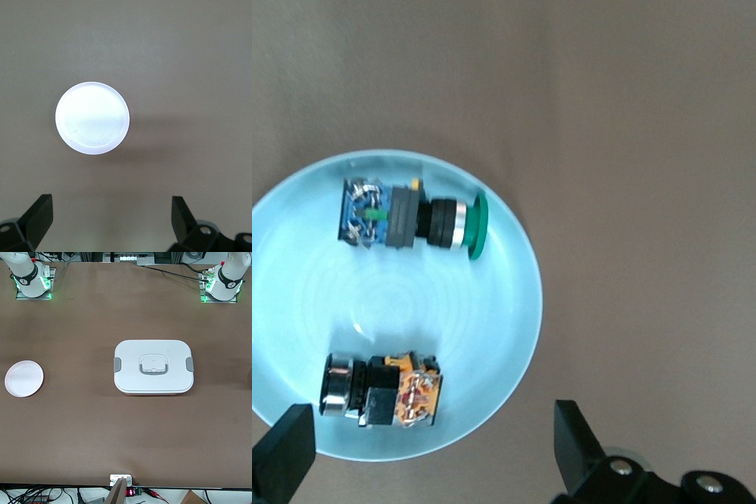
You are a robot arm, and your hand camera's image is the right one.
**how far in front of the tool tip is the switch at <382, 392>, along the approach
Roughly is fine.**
I'd say 6 centimetres.

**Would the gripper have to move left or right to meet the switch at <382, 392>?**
The answer is left.

